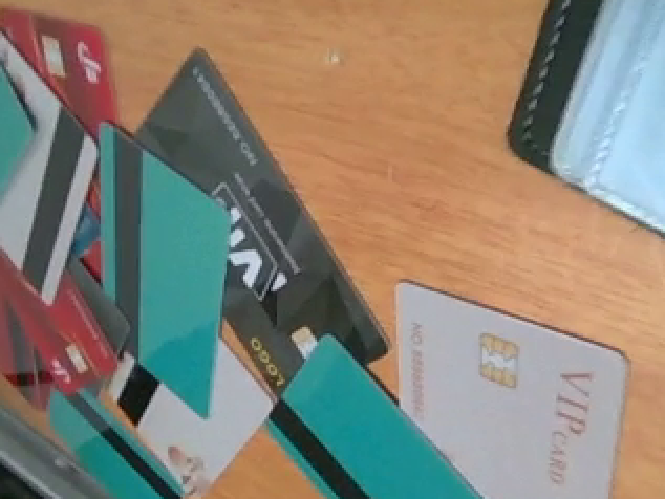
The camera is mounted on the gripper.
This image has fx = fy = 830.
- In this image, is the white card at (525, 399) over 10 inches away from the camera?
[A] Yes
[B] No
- [B] No
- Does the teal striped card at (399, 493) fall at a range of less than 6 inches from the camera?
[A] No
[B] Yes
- [A] No
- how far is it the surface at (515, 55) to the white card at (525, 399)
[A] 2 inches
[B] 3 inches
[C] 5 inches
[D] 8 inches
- [B] 3 inches
